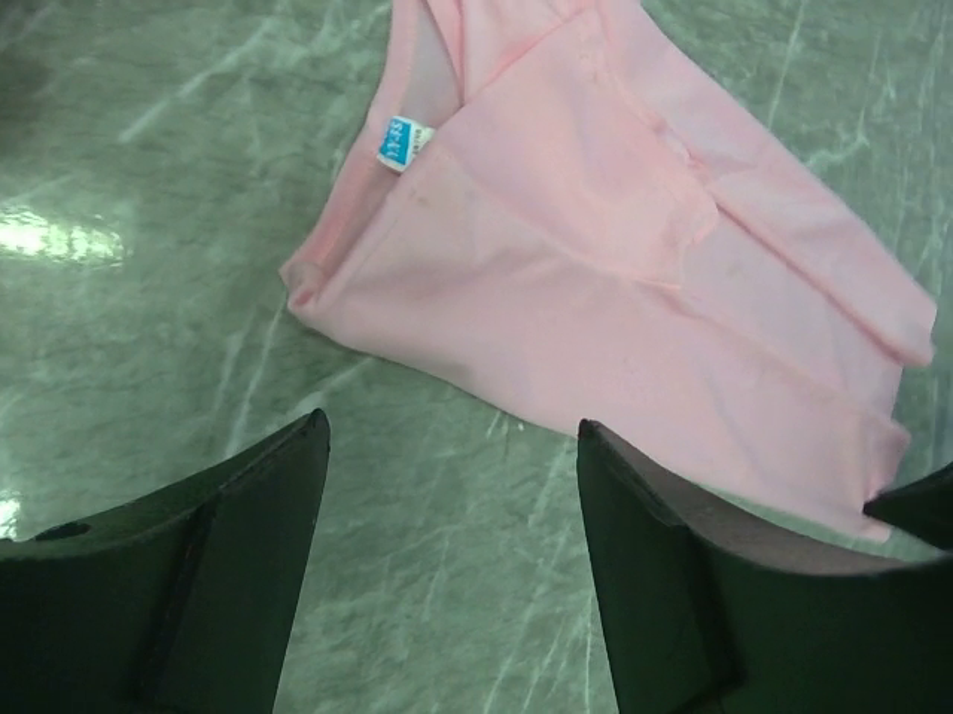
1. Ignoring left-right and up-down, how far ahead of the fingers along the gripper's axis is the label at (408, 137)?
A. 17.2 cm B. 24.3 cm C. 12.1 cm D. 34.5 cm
A
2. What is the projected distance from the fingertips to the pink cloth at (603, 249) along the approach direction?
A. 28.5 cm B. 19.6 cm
B
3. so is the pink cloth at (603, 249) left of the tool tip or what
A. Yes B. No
B
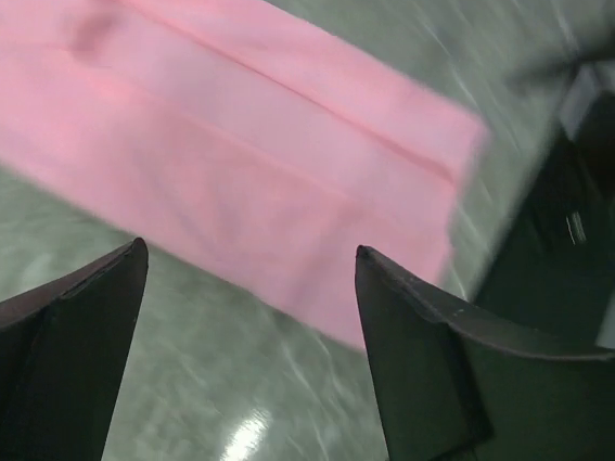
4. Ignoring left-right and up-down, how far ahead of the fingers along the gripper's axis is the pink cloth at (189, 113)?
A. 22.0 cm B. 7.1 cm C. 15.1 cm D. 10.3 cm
A
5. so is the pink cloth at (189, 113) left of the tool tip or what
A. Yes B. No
A
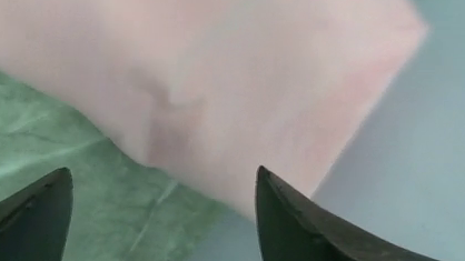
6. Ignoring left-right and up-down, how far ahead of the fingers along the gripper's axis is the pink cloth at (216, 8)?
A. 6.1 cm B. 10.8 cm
B
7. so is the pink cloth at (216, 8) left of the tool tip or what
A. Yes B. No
B
